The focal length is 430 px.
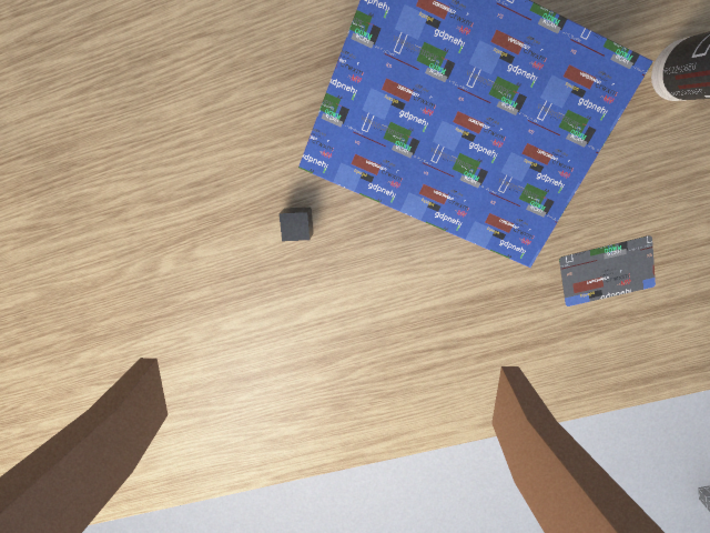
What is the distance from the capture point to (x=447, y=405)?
0.47 meters

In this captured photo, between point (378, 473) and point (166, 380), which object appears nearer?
point (166, 380)

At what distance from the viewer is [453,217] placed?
1.079 ft

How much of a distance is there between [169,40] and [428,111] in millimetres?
237

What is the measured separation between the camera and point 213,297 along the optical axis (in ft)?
1.45

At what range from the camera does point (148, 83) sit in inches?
14.93

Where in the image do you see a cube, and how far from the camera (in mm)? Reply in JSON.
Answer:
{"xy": [296, 223], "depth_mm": 388}

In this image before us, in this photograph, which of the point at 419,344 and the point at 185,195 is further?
the point at 419,344

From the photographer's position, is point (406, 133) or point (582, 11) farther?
point (582, 11)

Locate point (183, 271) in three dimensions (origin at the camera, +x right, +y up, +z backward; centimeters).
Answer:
(-17.5, -0.5, -43.5)

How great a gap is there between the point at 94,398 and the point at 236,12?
43.5 centimetres

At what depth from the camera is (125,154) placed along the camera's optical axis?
1.312ft

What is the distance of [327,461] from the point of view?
1.658ft

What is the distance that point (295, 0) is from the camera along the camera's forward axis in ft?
1.16

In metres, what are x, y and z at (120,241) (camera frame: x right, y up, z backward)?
(-0.235, 0.025, -0.428)

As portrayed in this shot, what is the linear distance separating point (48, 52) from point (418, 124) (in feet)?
1.09

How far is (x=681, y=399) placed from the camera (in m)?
1.46

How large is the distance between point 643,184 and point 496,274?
15.2 centimetres

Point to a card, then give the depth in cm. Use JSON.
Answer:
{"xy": [608, 271], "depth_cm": 41.6}

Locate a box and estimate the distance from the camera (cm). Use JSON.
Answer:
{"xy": [472, 114], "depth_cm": 30.5}
